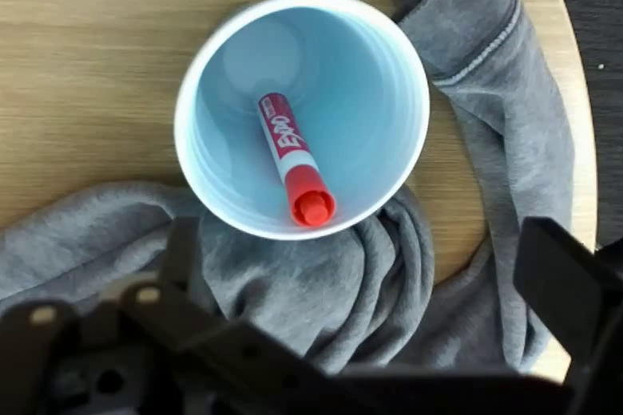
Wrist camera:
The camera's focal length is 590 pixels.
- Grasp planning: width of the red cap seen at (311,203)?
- 1.6 cm
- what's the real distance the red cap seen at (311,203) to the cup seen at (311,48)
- 11.2 cm
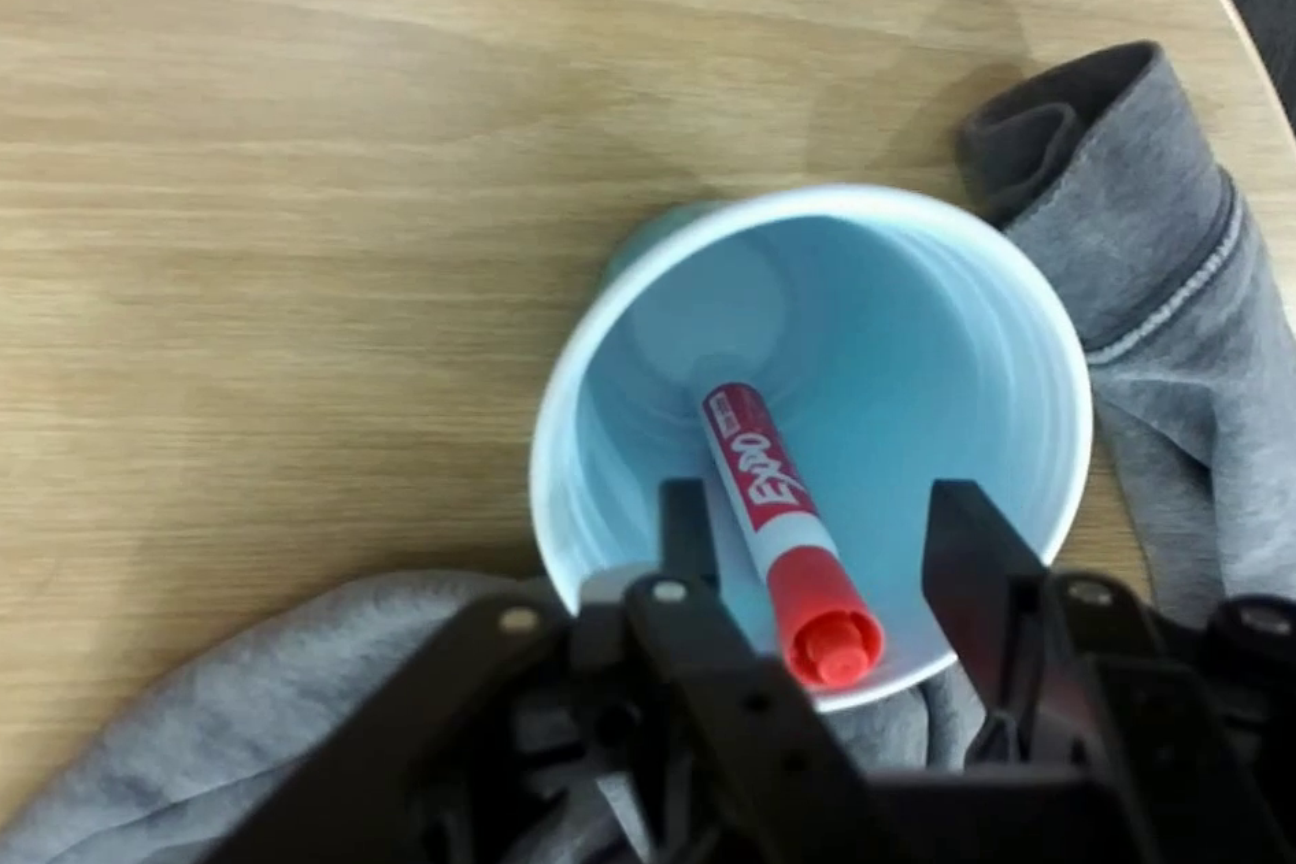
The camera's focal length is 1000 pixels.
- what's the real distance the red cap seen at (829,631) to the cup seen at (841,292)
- 10.6 cm
